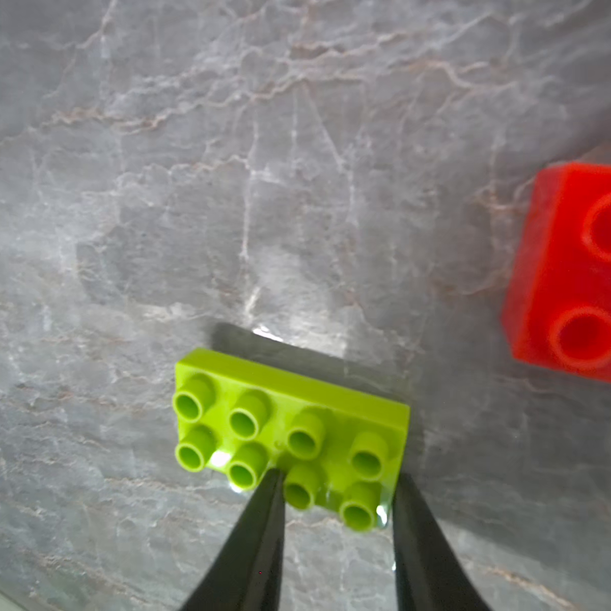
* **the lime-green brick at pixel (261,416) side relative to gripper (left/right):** left
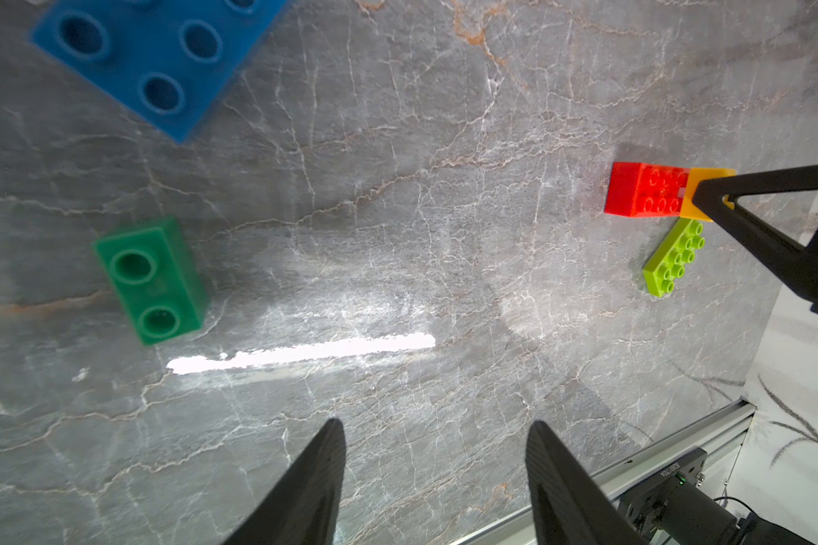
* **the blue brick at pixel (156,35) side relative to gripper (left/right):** left
